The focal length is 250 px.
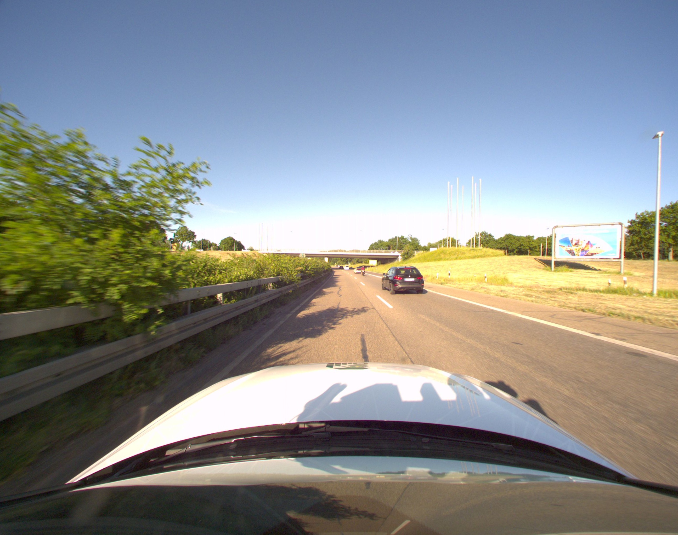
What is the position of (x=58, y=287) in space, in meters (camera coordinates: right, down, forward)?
(-2.76, 0.21, 2.46)

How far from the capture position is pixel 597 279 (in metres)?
35.9

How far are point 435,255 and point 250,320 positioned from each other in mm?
64676

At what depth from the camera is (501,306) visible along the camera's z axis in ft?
30.5

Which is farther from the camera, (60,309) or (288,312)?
(288,312)

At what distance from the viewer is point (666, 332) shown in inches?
219

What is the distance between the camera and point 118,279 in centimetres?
270

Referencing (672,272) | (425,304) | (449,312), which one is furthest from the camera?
(672,272)

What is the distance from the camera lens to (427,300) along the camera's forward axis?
433 inches

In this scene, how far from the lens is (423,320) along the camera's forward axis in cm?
697

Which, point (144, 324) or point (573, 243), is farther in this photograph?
point (573, 243)

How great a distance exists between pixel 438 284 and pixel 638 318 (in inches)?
560

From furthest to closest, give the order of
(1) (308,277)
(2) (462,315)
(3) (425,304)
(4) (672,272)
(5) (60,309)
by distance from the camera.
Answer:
(4) (672,272) → (1) (308,277) → (3) (425,304) → (2) (462,315) → (5) (60,309)

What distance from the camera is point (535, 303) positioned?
989 cm

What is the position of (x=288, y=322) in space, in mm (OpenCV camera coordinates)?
(-1559, 1571, 7178)

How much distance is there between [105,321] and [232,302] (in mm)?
2981

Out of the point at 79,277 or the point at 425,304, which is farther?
the point at 425,304

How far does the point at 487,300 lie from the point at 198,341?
1105cm

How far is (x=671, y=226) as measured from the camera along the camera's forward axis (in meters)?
53.4

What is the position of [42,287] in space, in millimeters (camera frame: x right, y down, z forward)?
(-2705, 192, 2275)

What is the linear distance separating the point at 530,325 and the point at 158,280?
7.77 meters

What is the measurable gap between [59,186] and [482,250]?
233 ft

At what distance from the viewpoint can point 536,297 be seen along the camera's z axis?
38.6 ft
